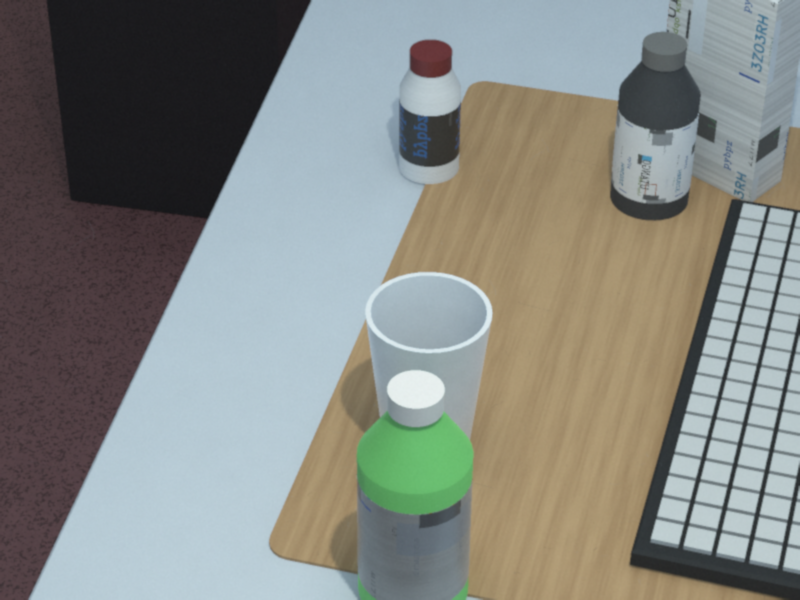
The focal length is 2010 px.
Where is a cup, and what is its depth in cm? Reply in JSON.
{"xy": [431, 325], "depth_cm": 121.6}
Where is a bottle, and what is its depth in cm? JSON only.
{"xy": [414, 497], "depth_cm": 105.9}
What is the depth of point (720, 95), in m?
1.41
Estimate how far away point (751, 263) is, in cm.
135.4
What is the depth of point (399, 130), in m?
1.45
